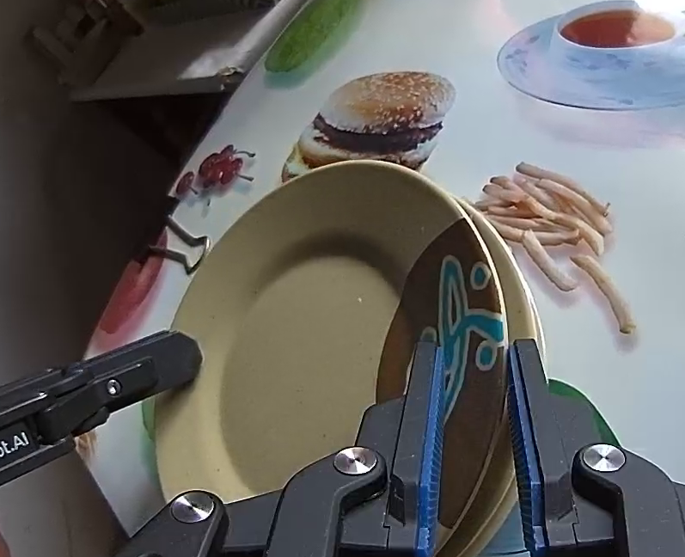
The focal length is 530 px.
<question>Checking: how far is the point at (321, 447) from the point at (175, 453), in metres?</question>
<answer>0.066 m</answer>
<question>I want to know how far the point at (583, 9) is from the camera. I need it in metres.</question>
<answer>0.197 m</answer>
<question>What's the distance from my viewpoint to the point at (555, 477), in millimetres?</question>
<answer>73 mm</answer>
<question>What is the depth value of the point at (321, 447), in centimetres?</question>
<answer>15.1 cm</answer>
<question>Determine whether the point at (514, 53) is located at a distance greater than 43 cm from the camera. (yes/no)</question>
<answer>No</answer>
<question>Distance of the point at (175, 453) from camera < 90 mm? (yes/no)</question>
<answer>No</answer>
